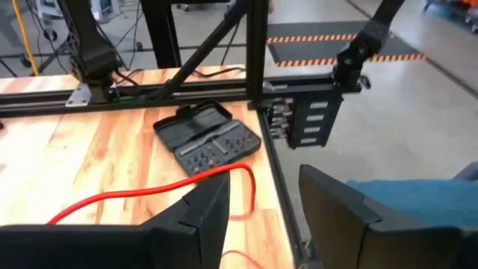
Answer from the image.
For alignment with the black tool case @ (208, 139), the direction of travel is left.
The approach-axis offset between the TCP and the black tool case @ (208, 139) is 35.8 cm.
